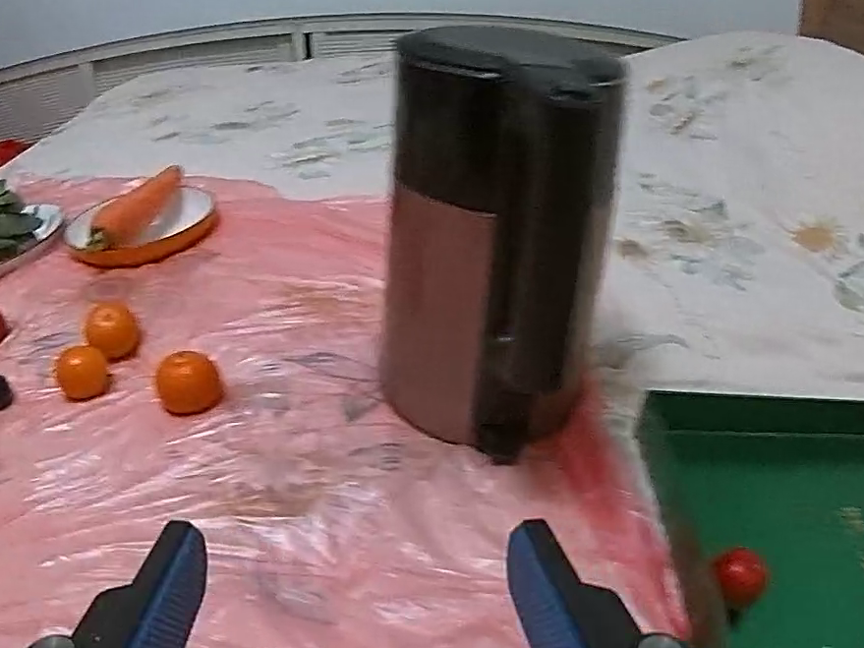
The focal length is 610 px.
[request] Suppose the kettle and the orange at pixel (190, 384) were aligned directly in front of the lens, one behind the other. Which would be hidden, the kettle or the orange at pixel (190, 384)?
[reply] the orange
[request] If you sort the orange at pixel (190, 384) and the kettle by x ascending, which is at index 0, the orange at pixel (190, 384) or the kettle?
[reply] the orange
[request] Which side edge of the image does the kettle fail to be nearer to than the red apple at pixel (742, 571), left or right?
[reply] right
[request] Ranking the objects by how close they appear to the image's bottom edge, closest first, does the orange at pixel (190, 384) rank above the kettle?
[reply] yes
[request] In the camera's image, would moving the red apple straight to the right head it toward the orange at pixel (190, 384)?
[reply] no
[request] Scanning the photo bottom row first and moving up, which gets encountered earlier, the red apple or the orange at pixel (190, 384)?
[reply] the red apple
